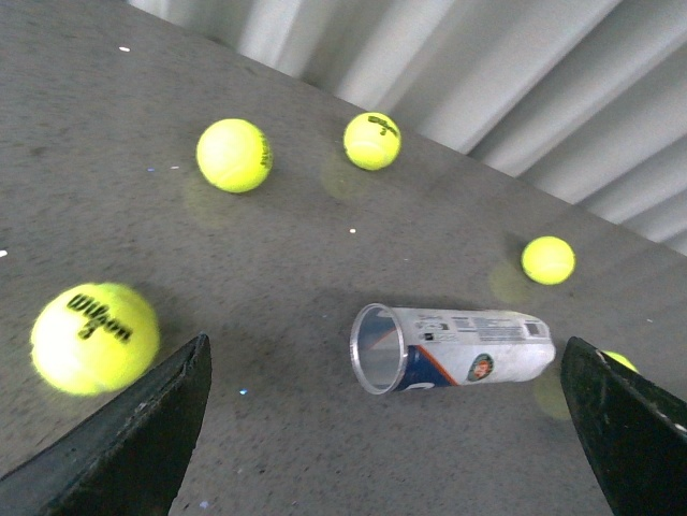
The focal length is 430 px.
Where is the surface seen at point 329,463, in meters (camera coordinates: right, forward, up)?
(-0.011, 0.329, -0.153)

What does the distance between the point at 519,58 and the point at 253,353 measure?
1.645ft

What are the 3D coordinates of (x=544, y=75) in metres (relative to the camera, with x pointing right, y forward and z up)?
(0.282, 0.593, 0.263)

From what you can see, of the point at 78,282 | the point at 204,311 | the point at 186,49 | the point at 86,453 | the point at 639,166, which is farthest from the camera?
the point at 639,166

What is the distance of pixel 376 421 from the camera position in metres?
0.37

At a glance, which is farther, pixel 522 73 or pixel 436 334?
pixel 522 73

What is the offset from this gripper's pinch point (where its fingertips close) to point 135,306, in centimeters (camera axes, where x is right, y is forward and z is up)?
(-13.5, 15.7, -0.4)

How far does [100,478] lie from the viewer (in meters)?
0.06

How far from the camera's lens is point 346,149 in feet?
1.73

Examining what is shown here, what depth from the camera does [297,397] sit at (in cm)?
34.2

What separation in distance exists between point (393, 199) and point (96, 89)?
0.34 metres

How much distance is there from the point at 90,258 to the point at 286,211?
18.5 centimetres

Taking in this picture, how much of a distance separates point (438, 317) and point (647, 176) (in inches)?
23.86

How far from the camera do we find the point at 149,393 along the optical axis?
7.7 centimetres

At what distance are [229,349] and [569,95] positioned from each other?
0.59 m

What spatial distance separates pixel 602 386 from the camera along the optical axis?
85 mm

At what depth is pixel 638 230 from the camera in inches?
34.21

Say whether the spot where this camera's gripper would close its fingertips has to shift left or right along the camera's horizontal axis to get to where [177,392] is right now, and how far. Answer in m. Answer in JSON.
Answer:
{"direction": "left", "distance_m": 0.041}

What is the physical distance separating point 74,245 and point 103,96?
0.17m

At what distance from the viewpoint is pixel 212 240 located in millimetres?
374

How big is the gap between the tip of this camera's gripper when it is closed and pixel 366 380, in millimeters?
284

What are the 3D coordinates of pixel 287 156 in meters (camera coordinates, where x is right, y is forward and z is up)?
(-0.063, 0.482, 0.121)

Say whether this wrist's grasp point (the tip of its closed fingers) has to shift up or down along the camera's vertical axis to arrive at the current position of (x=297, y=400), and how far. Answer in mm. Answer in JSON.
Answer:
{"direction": "down", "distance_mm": 87}

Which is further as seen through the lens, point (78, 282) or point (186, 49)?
point (186, 49)

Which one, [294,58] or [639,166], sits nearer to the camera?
[294,58]

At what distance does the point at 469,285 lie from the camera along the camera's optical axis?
1.739 feet

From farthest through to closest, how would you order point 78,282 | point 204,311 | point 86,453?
point 204,311, point 78,282, point 86,453
